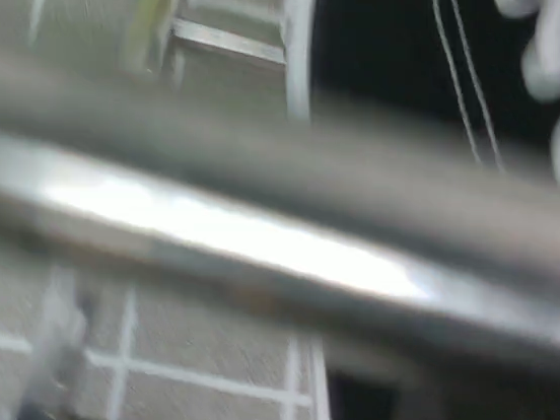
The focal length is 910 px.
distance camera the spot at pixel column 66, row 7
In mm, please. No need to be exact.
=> The spot at pixel column 66, row 7 lies at roughly 282 millimeters from the camera.
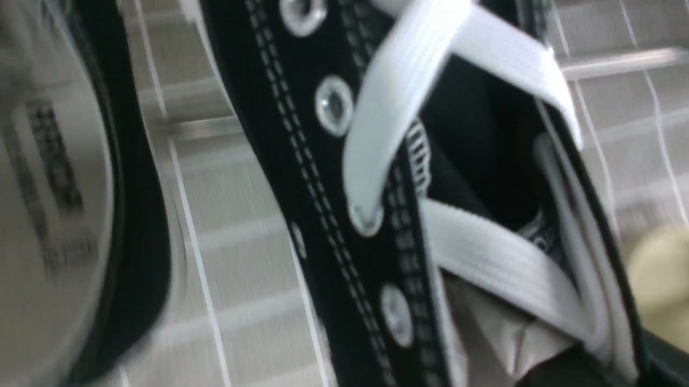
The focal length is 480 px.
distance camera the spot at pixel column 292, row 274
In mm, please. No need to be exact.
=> The spot at pixel column 292, row 274 lies at roughly 266 millimeters from the camera.
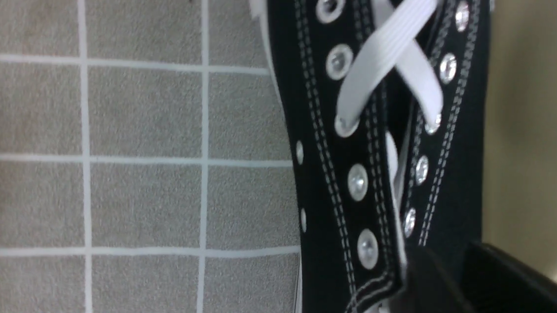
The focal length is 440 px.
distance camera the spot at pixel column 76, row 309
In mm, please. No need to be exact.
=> The spot at pixel column 76, row 309 lies at roughly 187 millimeters from the camera.
